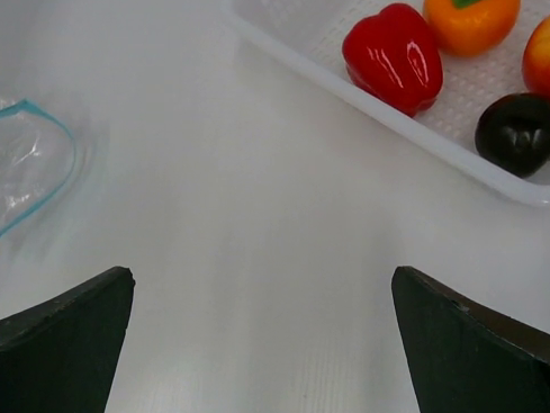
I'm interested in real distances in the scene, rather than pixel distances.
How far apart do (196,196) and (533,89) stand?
0.32m

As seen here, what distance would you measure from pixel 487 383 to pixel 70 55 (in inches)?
26.13

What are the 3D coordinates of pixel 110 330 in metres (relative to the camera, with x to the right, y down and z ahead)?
(-0.048, 0.036, 0.127)

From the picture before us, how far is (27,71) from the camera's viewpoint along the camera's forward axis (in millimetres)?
626

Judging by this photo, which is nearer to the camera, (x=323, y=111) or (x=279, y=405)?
(x=279, y=405)

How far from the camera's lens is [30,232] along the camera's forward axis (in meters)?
0.51

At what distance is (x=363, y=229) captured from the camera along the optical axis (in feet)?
1.28

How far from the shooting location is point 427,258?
1.197ft

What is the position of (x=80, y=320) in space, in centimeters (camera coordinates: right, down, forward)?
(-4.8, 2.8, 10.6)

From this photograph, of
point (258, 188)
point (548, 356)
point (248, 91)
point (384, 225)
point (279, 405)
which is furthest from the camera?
point (248, 91)

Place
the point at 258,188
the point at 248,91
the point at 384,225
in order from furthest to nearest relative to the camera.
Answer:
the point at 248,91 → the point at 258,188 → the point at 384,225

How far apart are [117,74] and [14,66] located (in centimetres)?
19.9

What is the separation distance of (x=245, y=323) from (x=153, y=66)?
0.34m

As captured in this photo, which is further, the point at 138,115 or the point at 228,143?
the point at 138,115

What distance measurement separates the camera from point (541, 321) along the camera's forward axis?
1.061 feet

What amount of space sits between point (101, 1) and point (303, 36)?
34.1cm

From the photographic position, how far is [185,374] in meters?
0.39

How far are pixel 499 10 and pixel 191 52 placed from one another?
1.107ft

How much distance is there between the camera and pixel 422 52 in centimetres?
36.3

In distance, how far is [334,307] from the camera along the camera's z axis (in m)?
0.37

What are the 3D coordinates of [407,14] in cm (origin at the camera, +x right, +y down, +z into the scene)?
(11.1, -16.1, 37.1)

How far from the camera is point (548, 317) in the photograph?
0.32 metres
